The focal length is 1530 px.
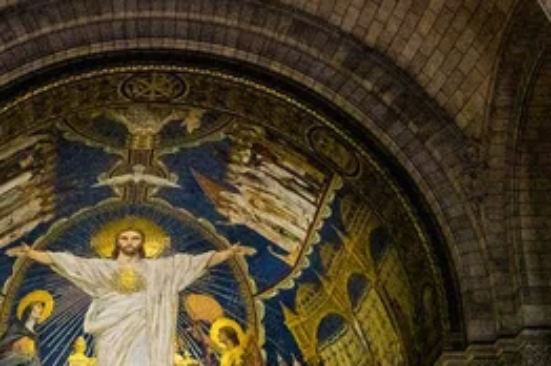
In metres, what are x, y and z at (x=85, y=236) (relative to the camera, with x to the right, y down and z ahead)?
(-2.95, 0.83, 23.68)

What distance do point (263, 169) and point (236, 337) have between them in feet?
13.7

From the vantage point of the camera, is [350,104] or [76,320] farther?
[76,320]

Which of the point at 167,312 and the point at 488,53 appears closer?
the point at 488,53

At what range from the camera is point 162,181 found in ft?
74.7

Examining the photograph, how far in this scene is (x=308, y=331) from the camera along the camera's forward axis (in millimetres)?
24022

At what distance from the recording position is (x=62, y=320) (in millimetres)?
24386

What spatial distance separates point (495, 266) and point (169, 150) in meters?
5.39

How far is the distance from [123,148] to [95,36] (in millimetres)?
2882

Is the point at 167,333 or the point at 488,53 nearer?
the point at 488,53

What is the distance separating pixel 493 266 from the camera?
1896 centimetres

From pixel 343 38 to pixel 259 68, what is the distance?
1126 mm

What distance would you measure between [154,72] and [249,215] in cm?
368

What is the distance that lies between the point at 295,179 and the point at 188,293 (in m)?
3.85

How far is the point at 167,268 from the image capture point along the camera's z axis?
79.4 feet

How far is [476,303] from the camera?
61.8ft

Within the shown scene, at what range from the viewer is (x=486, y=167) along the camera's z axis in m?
19.1

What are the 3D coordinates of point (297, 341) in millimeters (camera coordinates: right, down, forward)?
(352, 2517, 24314)

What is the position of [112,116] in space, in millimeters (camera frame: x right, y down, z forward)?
(-2237, -911, 21062)

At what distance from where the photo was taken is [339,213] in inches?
851

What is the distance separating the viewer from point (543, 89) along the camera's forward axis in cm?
1841
